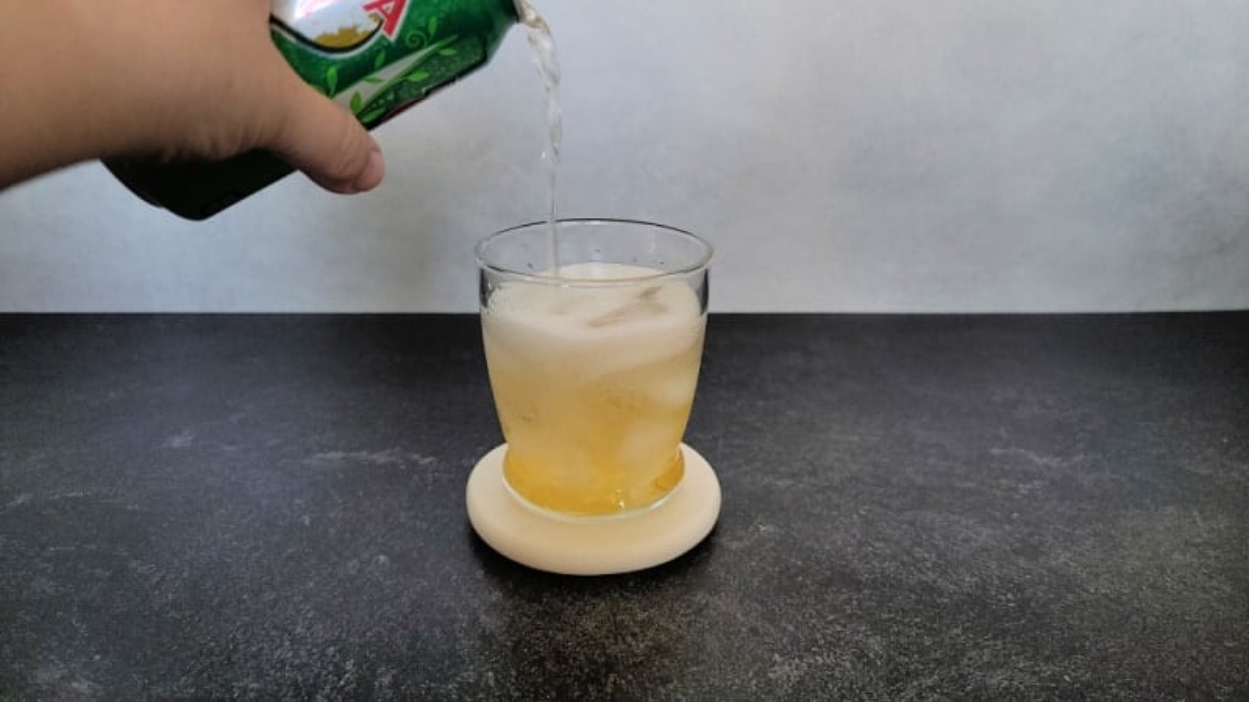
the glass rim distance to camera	45.2 cm
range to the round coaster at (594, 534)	47.5 cm
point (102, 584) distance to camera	46.6 cm
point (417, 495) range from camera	52.7 cm
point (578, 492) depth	48.3 cm
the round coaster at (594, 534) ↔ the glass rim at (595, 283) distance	9.5 cm
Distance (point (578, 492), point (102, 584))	17.6 cm
